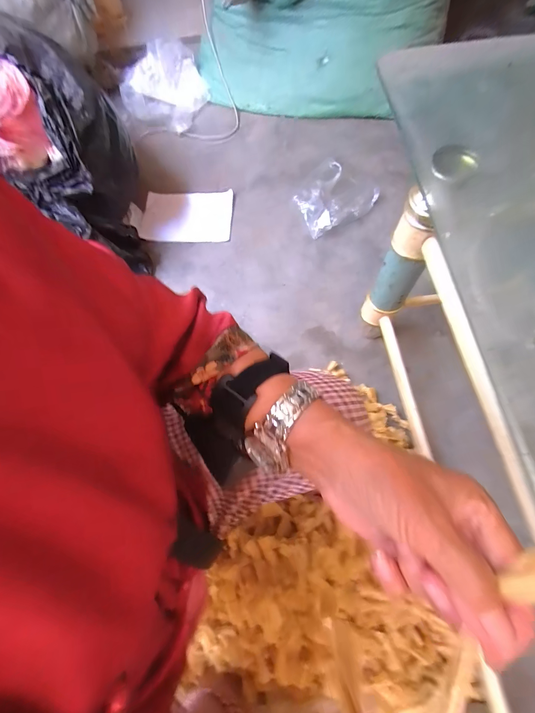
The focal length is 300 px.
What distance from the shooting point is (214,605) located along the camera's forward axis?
475mm

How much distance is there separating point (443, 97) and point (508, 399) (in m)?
0.445

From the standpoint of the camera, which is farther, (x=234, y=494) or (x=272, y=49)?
(x=272, y=49)

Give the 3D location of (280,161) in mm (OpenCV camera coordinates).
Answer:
(44, -689, 1057)

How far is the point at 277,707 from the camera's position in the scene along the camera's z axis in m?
0.441

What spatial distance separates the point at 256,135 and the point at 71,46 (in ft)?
2.190

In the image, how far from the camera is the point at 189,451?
31.5cm

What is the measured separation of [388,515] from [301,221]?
0.902 metres

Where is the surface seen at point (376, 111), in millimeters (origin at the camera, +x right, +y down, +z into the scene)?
(383, -857, 1050)

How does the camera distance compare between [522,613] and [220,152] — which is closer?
[522,613]

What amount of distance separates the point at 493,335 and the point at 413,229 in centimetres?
23.7

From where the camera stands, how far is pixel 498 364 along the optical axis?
0.919 ft

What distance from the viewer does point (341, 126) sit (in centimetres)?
109.5

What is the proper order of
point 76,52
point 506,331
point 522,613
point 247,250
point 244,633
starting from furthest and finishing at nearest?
1. point 76,52
2. point 247,250
3. point 244,633
4. point 506,331
5. point 522,613

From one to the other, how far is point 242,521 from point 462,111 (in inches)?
27.26

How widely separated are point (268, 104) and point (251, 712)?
159.9 cm

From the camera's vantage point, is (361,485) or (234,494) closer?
(361,485)

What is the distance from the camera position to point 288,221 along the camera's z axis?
92.2 cm

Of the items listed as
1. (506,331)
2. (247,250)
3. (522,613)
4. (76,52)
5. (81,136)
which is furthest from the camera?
(76,52)

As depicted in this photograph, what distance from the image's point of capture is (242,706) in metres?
0.429

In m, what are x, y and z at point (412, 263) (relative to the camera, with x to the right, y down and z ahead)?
(0.252, -0.160, 0.520)

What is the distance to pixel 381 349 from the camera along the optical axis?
2.456 ft

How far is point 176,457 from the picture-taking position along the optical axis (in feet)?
1.048
